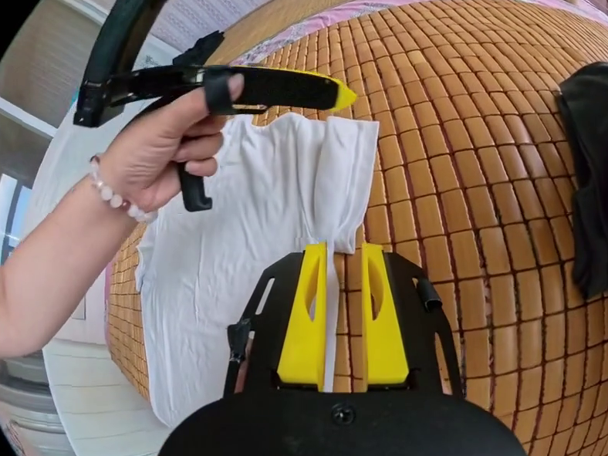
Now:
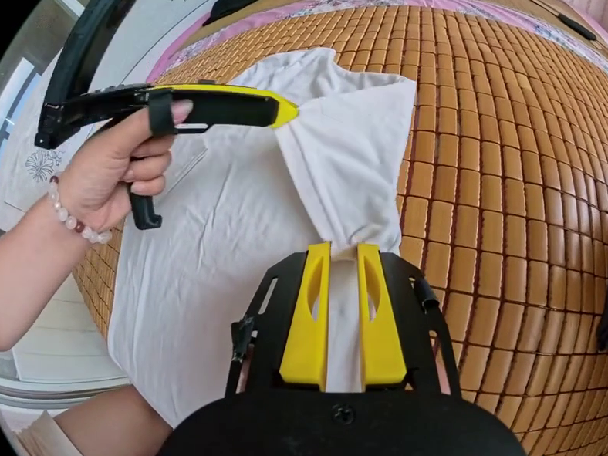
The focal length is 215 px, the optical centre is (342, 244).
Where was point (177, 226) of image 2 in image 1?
[177, 296]
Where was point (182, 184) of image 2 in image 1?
[173, 261]
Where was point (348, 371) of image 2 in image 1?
hidden
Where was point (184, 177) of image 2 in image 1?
[174, 255]
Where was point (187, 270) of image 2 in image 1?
[191, 327]
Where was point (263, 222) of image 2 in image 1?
[229, 275]
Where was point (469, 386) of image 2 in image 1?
hidden
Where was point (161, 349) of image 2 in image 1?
[189, 395]
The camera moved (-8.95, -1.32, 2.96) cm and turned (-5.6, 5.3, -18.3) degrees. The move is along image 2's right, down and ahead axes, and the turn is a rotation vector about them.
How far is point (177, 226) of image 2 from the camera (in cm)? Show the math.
Match in image 1: (177, 296)
Lens distortion: too large to triangulate
Estimated depth ≈ 24.4 cm
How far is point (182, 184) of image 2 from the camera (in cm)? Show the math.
Match in image 1: (173, 261)
Lens distortion: too large to triangulate
Estimated depth ≈ 26.3 cm
